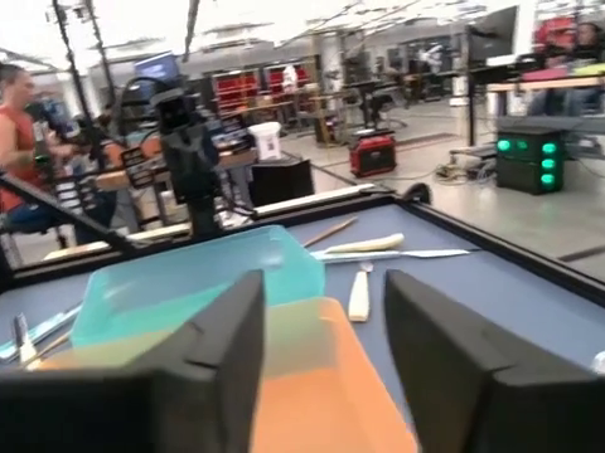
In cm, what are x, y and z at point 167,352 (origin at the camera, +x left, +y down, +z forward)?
(2.1, 2.0, 6.2)

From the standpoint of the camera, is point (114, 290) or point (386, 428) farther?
point (114, 290)

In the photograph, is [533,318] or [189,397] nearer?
[189,397]

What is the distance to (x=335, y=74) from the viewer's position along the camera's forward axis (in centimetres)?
481.3

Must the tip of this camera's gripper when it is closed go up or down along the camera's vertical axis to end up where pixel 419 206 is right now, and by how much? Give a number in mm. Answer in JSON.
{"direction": "up", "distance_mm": 52}

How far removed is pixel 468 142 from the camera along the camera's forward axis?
430.4 cm

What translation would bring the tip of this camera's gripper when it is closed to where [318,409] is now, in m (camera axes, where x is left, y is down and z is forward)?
(-0.006, 0.123, 0.205)

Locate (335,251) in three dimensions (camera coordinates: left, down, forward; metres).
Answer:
(-0.048, 0.036, 0.596)

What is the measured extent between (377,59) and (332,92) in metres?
0.64

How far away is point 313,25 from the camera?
463.1cm

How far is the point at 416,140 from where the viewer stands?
15.672ft

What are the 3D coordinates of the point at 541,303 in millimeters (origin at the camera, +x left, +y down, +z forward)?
(-235, 77, 408)

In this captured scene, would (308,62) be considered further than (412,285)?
Yes

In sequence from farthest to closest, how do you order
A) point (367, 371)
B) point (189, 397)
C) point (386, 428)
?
point (367, 371)
point (386, 428)
point (189, 397)

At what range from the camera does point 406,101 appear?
4924 mm

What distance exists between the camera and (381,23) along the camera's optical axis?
4.69 metres

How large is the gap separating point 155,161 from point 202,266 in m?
0.17

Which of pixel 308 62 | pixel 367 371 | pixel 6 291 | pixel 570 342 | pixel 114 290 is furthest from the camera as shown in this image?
pixel 308 62

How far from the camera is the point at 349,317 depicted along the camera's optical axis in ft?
1.39

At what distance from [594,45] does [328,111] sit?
2.60 meters

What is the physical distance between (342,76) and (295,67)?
22.07 inches

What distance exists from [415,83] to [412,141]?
71.8 centimetres

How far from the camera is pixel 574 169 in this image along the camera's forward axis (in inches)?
138.22

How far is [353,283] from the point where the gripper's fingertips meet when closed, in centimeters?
39.8

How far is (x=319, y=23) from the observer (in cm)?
463.2

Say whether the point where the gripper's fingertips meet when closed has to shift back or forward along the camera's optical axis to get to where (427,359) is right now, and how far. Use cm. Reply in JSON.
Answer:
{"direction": "back", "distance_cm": 2.8}

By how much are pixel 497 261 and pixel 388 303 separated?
456 millimetres
